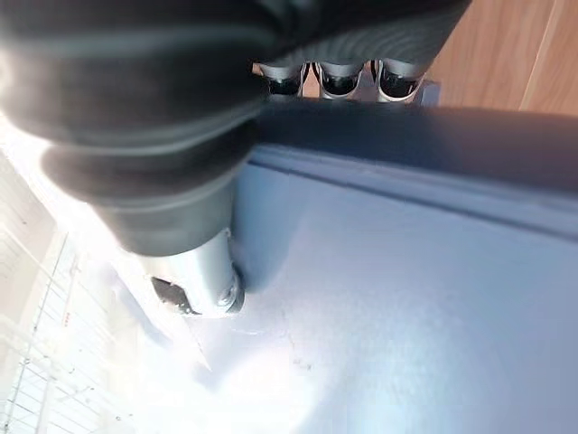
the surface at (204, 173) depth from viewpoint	6.0cm
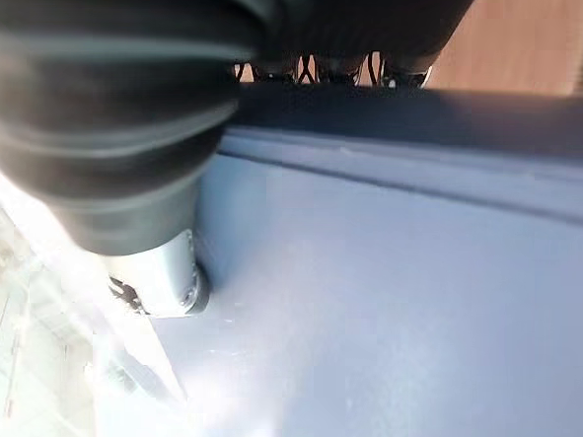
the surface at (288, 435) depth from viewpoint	11.3cm
